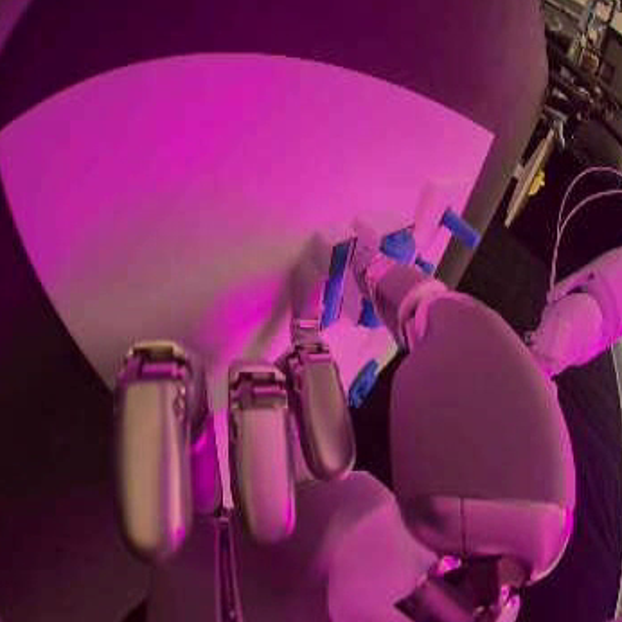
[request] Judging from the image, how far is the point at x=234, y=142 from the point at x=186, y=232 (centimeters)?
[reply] About 3.0 centimeters.
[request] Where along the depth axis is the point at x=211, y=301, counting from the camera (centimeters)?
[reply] It's about 10.3 centimeters away.
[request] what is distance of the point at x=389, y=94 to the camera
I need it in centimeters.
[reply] Maybe 10.3 centimeters.
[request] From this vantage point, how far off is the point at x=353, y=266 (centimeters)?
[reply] I'd estimate 14.2 centimeters.
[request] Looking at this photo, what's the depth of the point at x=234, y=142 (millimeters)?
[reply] It's roughly 75 millimeters from the lens.
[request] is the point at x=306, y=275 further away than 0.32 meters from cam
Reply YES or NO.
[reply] NO
